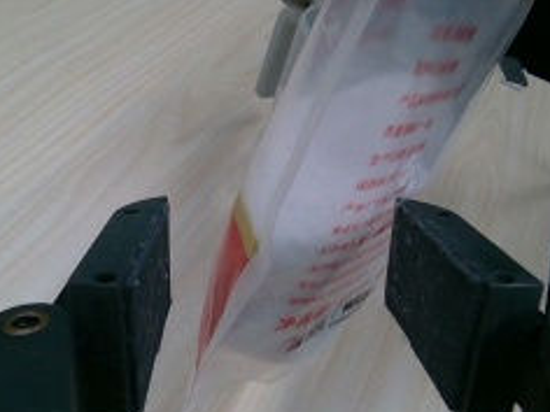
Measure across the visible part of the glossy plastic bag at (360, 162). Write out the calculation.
Real size ≈ 3.6 cm
Opposite edges: (270, 117), (416, 190)
Apparent size = √((416 - 270)² + (190 - 117)²) = 163 px
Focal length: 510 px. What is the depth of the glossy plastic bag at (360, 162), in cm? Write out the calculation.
Depth = focal length · real size / apparent size = 510 · 3.6 / 163 = 11.3 cm
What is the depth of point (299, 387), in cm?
23.4
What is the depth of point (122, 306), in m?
0.078
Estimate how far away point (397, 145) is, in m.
0.111
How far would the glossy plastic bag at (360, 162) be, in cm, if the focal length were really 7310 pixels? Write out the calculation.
Depth = focal length · real size / apparent size = 7310 · 3.6 / 163 = 161.4 cm
